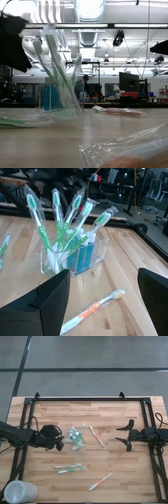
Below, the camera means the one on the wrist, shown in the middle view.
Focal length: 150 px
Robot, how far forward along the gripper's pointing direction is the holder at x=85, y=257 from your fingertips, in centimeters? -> 23.5cm.
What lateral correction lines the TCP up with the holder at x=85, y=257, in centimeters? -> 2.8cm to the left.
